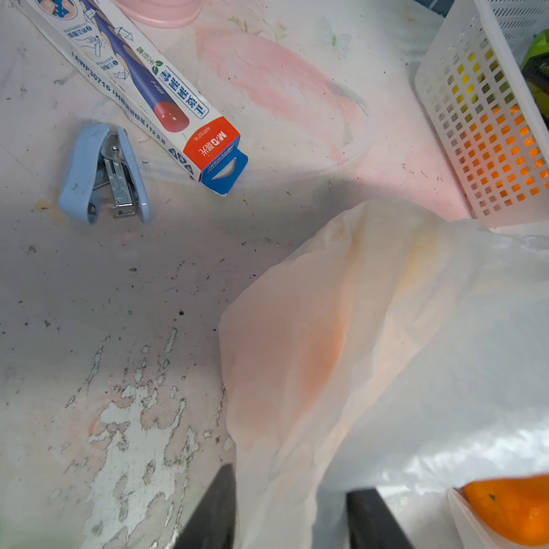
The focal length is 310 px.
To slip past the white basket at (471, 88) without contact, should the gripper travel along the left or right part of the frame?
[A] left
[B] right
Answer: [A]
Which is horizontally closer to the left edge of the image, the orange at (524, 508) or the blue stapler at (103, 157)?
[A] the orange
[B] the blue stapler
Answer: [B]
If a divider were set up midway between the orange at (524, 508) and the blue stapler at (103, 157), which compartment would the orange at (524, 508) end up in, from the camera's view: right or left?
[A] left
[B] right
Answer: [B]
